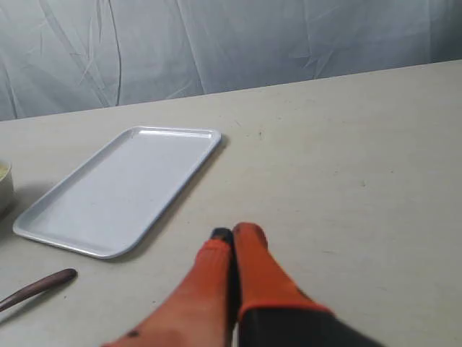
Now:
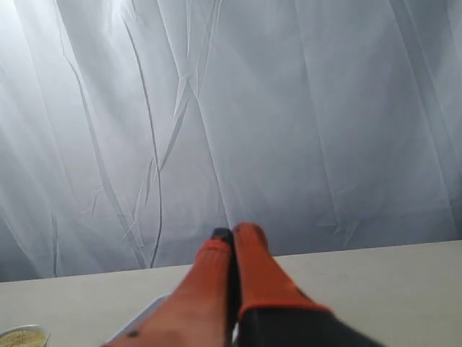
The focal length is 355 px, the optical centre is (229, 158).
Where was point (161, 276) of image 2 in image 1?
[126, 114]
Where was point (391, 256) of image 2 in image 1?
[362, 83]
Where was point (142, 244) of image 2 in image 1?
[103, 85]
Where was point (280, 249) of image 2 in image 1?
[249, 85]
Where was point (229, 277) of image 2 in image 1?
on the gripper
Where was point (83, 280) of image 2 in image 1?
[44, 121]
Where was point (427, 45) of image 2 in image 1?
out of view
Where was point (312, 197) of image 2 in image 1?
[285, 26]
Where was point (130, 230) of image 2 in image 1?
[87, 71]
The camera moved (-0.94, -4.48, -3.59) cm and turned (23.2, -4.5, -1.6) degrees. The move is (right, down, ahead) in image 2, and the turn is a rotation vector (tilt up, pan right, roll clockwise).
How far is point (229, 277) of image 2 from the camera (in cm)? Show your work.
In image 1: it moves with the camera, so can't triangulate
Depth ≈ 9.1 cm
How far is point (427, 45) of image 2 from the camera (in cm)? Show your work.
In image 1: out of view, so can't triangulate
Depth ≈ 65.2 cm
